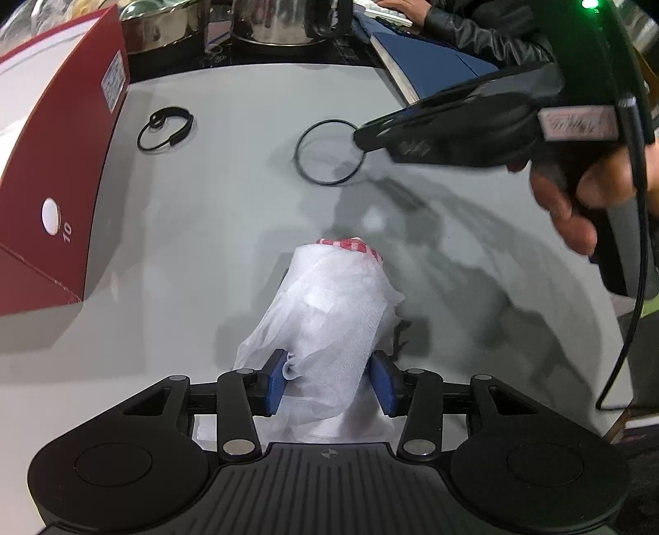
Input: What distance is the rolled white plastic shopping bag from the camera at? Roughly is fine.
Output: Roughly 149 mm.
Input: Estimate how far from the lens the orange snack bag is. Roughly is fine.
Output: I don't see the orange snack bag anywhere in the frame.
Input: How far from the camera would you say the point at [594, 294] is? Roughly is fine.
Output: That's 254 mm.
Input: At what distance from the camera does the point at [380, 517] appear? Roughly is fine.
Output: About 42 mm from the camera.
